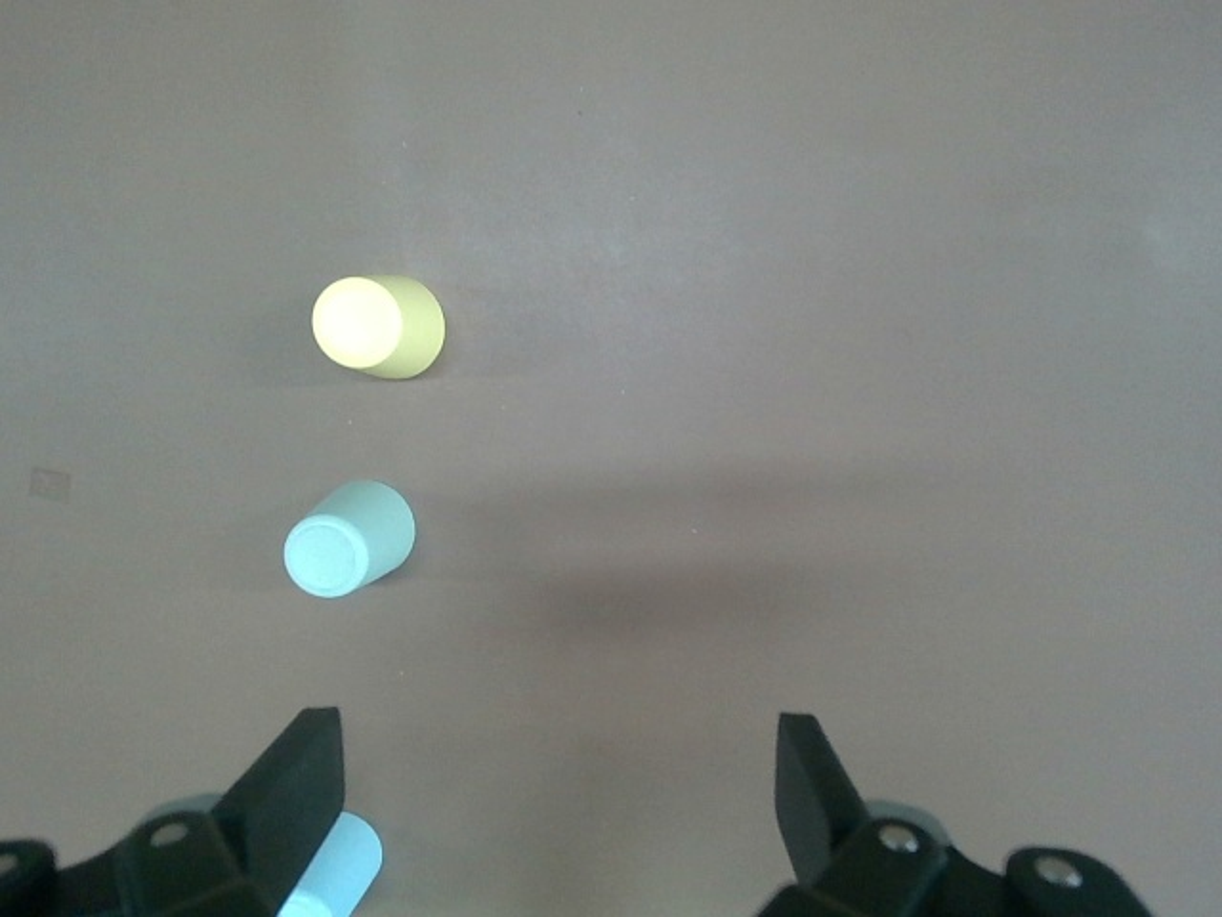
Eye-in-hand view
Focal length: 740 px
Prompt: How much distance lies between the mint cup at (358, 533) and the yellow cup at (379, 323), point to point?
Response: 0.136 meters

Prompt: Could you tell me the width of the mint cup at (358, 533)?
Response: 0.065 meters

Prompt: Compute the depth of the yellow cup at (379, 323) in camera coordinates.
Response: 0.459 meters

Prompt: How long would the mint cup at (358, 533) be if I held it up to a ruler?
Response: 0.097 meters

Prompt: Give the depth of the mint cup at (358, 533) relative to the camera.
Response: 0.479 meters

